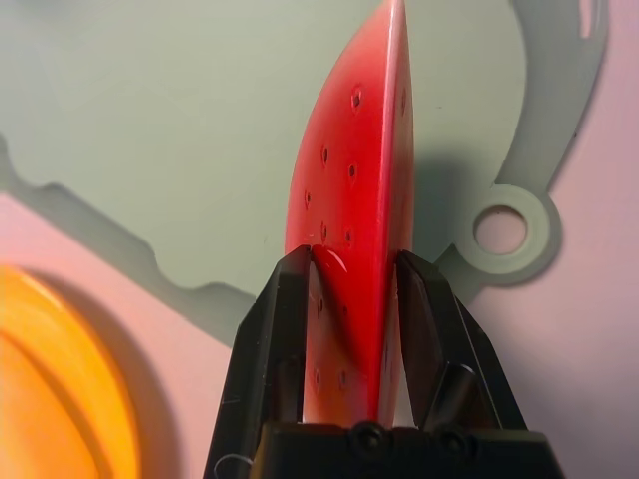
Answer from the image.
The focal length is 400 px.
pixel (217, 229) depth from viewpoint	7.4 in
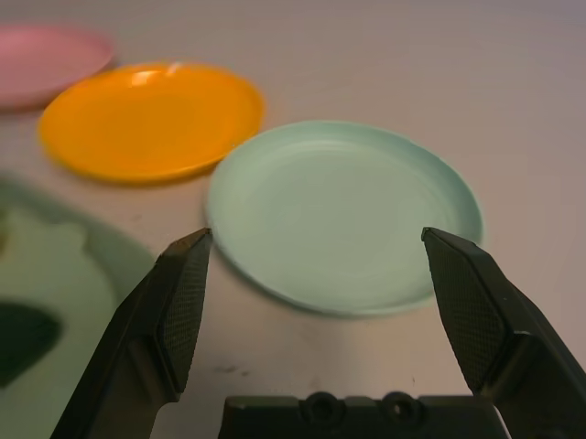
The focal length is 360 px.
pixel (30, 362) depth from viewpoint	7.1 in
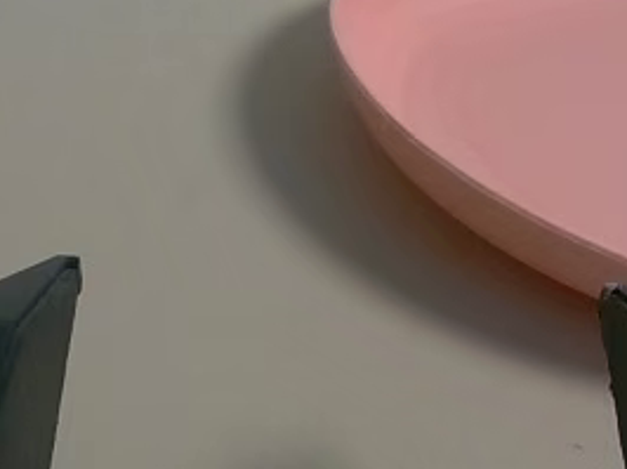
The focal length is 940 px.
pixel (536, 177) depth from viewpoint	8.7 in
